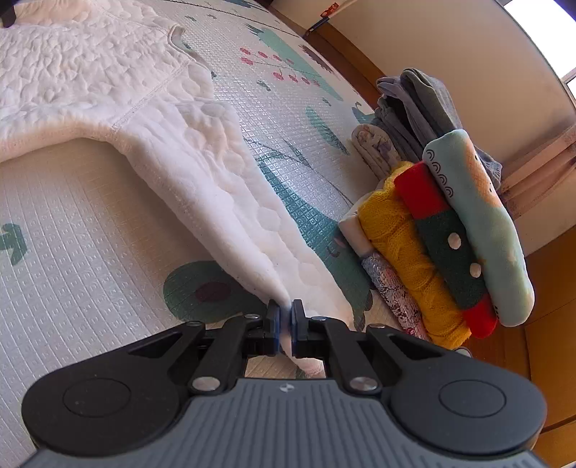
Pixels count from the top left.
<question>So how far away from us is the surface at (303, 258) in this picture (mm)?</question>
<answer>Approximately 171 mm.</answer>
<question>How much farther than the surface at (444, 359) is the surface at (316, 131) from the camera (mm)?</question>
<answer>About 318 mm.</answer>
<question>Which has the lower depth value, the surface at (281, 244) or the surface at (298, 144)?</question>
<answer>That's the surface at (281, 244).</answer>
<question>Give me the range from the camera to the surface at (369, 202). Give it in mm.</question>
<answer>Estimated at 246 mm.</answer>
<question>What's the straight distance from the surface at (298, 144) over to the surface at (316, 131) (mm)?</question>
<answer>Just about 82 mm.</answer>
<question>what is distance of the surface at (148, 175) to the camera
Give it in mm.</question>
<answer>Looks like 135 mm.</answer>
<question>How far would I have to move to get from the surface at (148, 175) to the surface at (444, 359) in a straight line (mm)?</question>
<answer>About 159 mm, straight-line.</answer>
